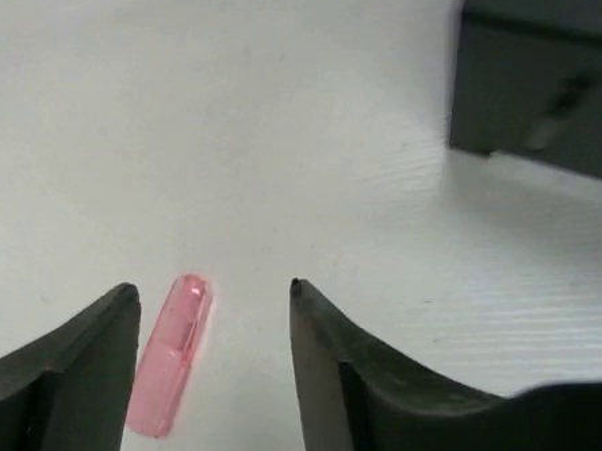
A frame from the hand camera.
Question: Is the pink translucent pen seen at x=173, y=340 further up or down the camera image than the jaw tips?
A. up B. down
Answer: B.

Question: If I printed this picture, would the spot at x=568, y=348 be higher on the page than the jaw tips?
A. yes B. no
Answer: B.

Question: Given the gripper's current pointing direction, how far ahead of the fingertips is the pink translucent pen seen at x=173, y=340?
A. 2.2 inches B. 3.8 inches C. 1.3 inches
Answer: A.

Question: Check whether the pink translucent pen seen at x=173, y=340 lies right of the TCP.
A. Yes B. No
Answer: B.

